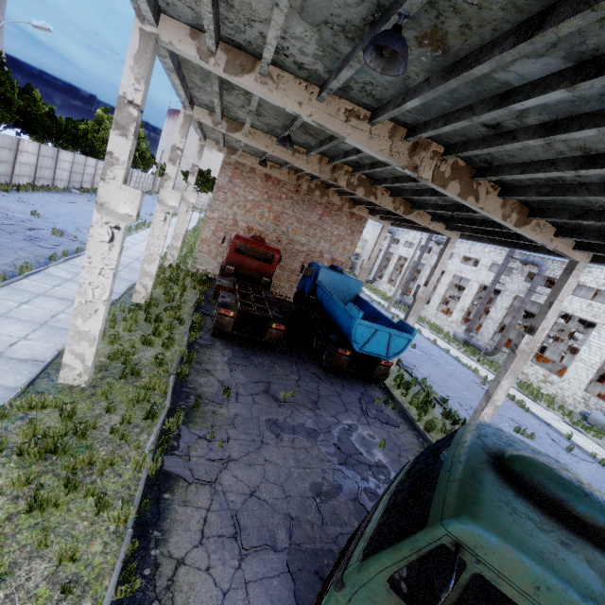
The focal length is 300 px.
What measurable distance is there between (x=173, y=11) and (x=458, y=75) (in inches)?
197

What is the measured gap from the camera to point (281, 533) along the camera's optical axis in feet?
18.9

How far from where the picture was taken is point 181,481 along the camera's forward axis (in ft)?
19.6

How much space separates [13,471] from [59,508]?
1085 millimetres

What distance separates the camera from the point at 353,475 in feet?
26.0

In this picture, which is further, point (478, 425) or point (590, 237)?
point (590, 237)

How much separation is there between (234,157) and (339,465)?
1713 cm

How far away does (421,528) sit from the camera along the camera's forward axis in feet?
12.6

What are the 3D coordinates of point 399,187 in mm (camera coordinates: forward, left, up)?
(12773, -4091, 4850)

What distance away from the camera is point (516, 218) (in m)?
8.59

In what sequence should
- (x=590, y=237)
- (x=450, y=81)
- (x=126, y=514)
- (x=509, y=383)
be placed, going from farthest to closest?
(x=509, y=383) > (x=590, y=237) > (x=126, y=514) > (x=450, y=81)

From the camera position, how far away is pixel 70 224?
19.9 metres

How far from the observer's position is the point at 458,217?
1291 centimetres

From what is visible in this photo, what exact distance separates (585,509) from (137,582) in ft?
17.9

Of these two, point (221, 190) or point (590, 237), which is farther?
point (221, 190)

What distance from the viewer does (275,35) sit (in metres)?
4.55

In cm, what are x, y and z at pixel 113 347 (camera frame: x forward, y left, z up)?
(924, 576, -137)

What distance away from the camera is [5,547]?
163 inches

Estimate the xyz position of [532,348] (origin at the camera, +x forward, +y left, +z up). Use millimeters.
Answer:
(10445, -7948, -1583)

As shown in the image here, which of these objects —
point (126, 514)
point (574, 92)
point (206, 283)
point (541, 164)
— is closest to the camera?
point (574, 92)

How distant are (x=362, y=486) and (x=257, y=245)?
1283cm

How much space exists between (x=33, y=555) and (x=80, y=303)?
4463 mm

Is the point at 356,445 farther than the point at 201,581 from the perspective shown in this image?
Yes
